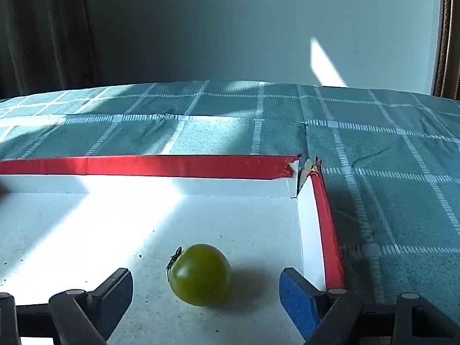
**If I'm looking through this camera, how far away is the round green unripe tomato in centimeters? Roughly is fine.**
Depth: 17 cm.

**Quick one: is the round green unripe tomato under 6 cm wide?**
Yes.

